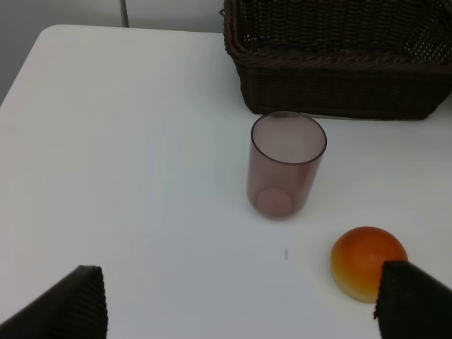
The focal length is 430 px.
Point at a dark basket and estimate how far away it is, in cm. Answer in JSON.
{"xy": [363, 59], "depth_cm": 47.0}
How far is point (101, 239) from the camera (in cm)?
43.3
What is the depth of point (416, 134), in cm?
55.3
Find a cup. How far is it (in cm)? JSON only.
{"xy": [287, 147], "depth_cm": 44.0}
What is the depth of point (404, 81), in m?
0.491
